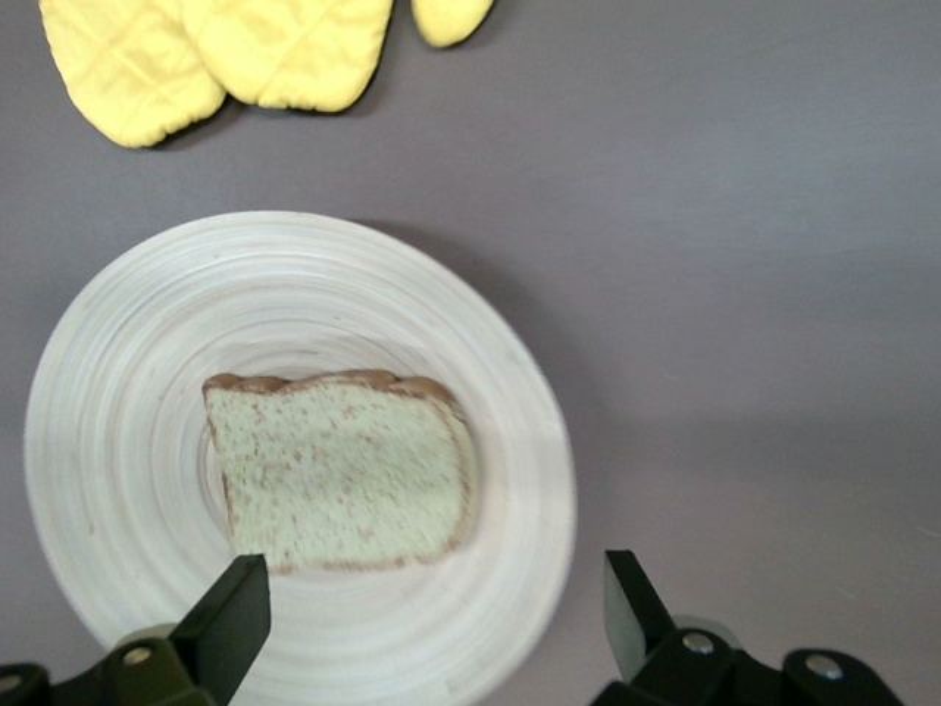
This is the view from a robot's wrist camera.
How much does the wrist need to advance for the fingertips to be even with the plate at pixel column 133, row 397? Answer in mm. Roughly 143 mm.
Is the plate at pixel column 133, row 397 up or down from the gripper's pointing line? Up.
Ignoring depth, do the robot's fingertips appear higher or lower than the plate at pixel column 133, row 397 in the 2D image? Lower.
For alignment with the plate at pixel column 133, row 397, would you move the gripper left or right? Left.
